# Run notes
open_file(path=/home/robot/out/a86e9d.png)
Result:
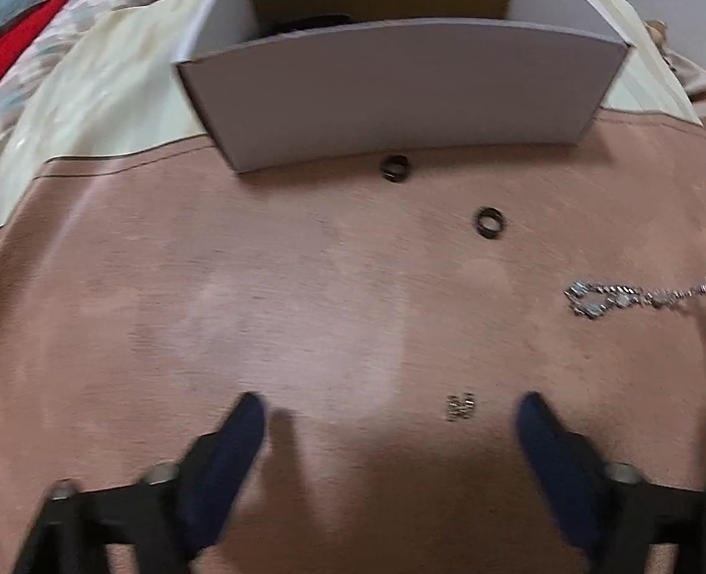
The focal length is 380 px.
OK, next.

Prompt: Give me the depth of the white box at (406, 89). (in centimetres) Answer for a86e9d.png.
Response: 13.2

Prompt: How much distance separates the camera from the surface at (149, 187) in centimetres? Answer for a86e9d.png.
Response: 17.5

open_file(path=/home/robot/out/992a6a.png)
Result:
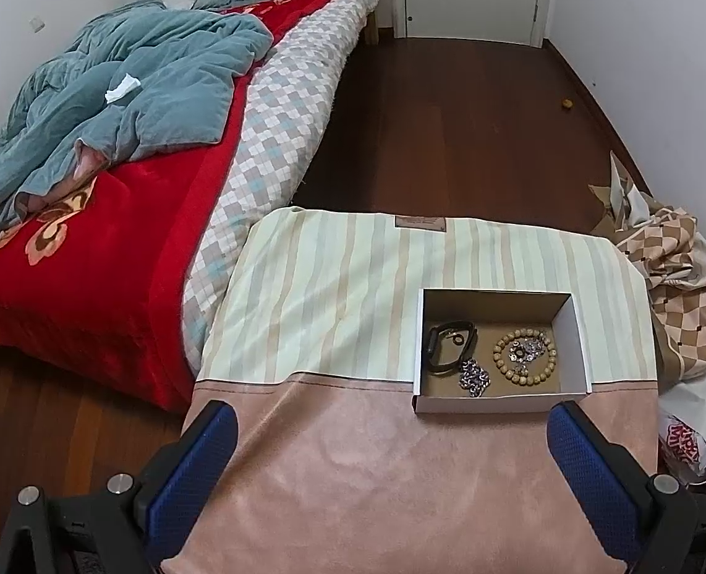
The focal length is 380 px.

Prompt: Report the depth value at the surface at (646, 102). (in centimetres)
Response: 93.0

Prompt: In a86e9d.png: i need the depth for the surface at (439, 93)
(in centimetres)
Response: 13.4

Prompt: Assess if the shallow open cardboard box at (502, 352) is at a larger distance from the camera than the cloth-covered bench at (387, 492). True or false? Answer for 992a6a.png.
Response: True.

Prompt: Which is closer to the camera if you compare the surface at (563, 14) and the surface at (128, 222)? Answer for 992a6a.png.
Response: surface at (128, 222)

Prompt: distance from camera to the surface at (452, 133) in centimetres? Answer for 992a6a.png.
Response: 135.4

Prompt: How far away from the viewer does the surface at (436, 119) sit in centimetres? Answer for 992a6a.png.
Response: 141.9

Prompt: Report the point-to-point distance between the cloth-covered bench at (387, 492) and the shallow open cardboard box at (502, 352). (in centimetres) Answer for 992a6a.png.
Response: 20.7

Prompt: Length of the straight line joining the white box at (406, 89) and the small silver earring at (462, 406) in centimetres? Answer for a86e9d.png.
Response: 12.1

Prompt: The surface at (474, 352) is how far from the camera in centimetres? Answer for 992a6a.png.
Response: 42.2

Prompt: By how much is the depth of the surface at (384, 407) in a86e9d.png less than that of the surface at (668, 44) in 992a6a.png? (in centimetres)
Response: 57.3

